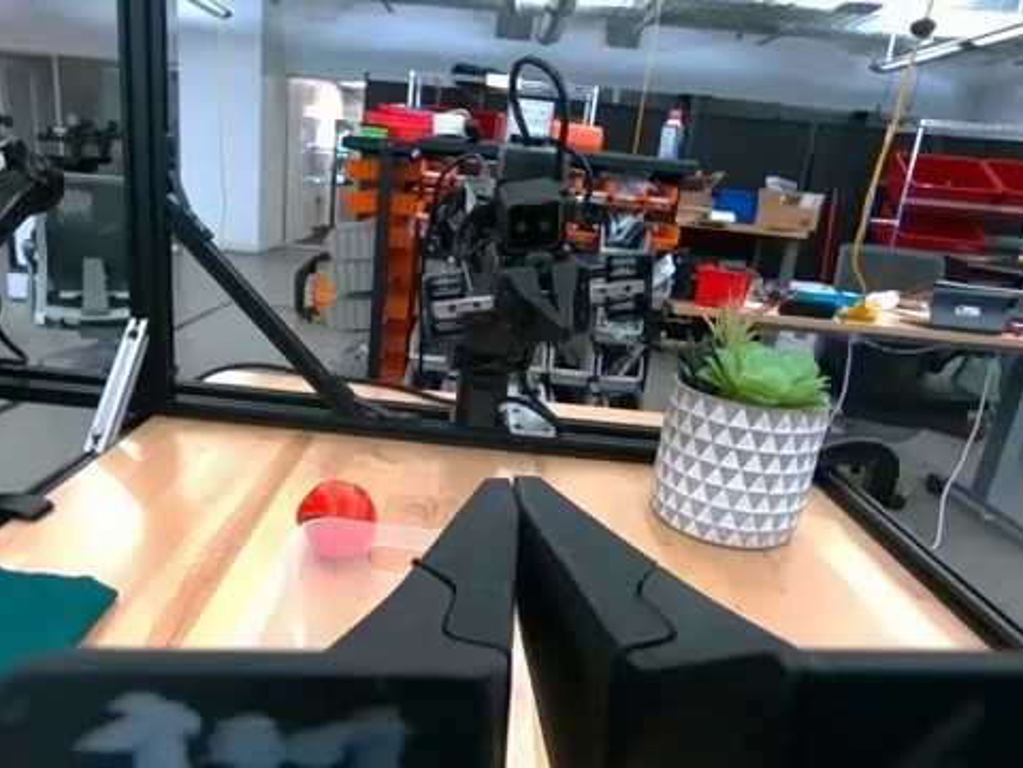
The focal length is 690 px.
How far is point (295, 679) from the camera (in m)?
0.034
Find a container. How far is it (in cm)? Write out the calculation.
Pixel: (721, 284)
Endpoints: (695, 285), (751, 285)
Size in pixels = 751 - 695 = 56 px
Actual size ~ 17.7 cm
Distance = focal length * actual size / size in pixels = 690 * 17.7 / 56 = 218.1 cm
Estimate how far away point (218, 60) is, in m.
4.852
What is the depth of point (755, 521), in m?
0.579
